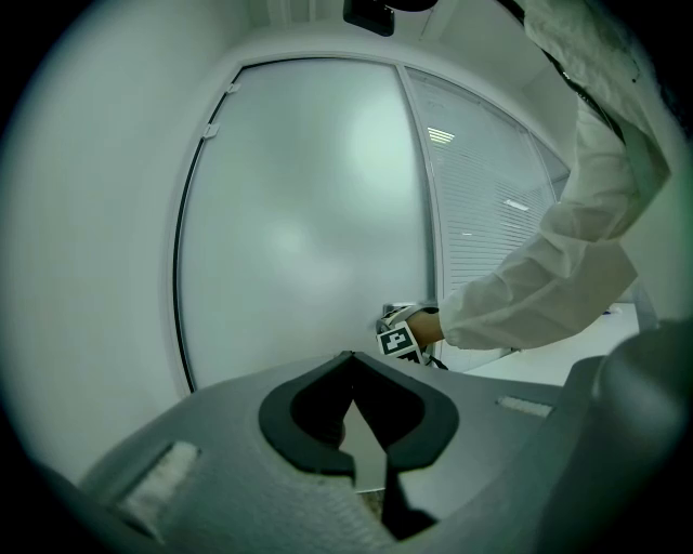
From the camera, how far is the door at (303, 215)? I need it in inches.
18.5 inches

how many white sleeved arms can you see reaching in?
just one

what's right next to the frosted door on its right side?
a glass panel with blinds is next to it on the right.

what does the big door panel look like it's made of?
frosted glass

Can you tell how far the surface at (348, 228) is from the camera? I need it in inches.
19.0 inches

Depth reading at the surface at (352, 251)? I need it in inches.
19.0 inches

